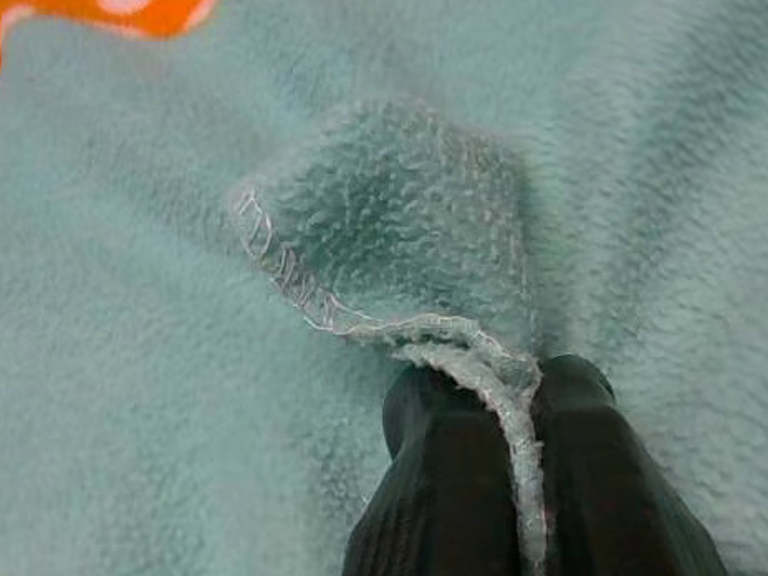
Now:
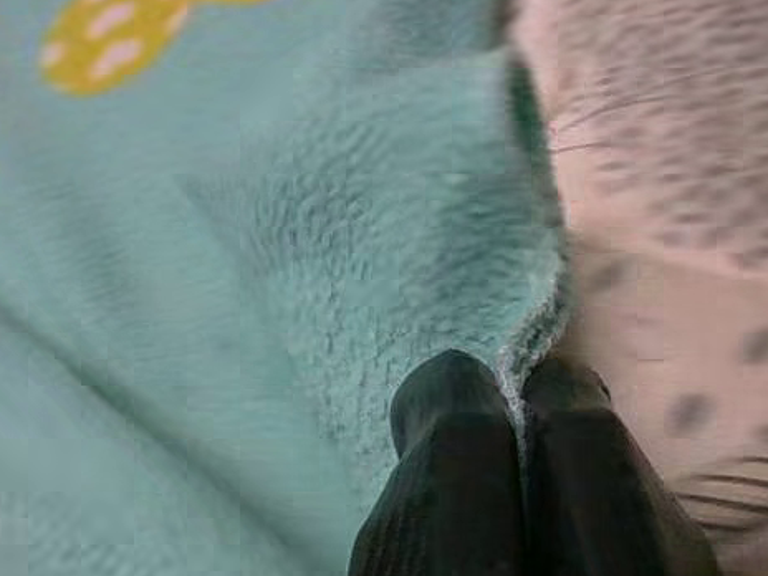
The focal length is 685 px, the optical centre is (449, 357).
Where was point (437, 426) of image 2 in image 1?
on the gripper
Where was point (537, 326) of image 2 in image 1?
moved
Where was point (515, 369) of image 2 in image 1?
moved
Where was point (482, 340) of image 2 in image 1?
moved
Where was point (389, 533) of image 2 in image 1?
on the gripper
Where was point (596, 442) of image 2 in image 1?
on the gripper
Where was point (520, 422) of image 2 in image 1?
on the gripper
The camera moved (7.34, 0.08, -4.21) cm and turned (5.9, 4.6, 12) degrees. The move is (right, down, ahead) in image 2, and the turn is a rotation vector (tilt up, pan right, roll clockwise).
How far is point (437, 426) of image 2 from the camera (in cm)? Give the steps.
Match in image 1: it moves with the camera, so can't triangulate
Depth by eye ≈ 7.5 cm
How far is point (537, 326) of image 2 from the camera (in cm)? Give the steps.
Match in image 1: it moved, so can't triangulate
Depth by eye ≈ 10.0 cm
